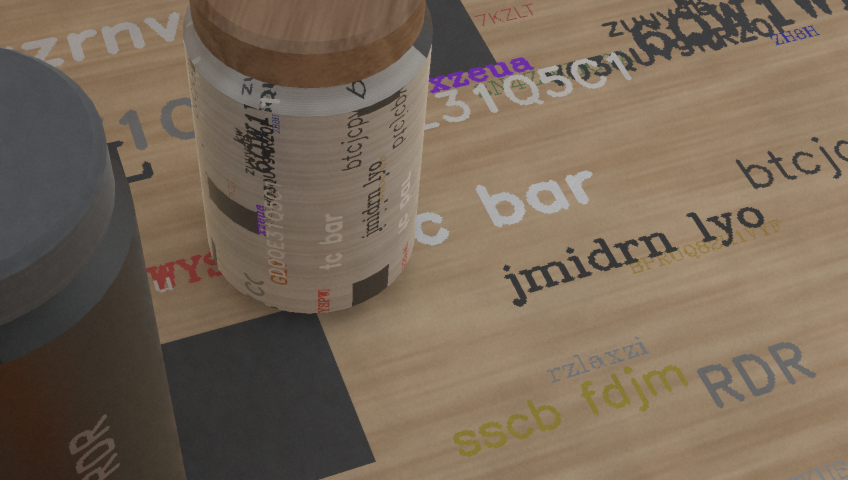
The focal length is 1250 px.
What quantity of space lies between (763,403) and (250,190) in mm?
160

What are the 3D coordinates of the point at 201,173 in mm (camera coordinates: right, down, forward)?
(-62, -18, 347)

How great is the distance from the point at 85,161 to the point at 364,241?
13.9 cm

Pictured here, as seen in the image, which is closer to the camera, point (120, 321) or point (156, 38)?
point (120, 321)

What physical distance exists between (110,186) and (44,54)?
231 millimetres

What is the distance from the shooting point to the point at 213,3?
293 mm

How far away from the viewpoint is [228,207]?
340 mm

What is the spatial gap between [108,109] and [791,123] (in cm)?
23.3

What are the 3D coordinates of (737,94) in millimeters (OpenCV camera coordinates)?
(110, -51, 441)

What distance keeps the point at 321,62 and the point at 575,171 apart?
0.477 ft

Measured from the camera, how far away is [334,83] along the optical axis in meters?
0.30

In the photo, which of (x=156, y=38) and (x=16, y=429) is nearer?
(x=16, y=429)

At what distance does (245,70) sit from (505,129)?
0.14 meters

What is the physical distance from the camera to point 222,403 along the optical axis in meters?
0.35

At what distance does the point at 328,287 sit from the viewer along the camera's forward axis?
0.36m

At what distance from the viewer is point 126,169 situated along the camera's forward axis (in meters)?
0.40

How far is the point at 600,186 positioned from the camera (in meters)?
0.41

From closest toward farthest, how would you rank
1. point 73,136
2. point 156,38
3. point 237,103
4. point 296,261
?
point 73,136
point 237,103
point 296,261
point 156,38

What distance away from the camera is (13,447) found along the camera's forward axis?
23.2cm

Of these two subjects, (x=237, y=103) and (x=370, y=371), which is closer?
(x=237, y=103)

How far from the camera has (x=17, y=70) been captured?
226 millimetres

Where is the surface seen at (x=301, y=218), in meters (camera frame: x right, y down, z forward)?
(-0.032, -0.006, 0.331)

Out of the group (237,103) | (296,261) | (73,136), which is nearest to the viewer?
(73,136)
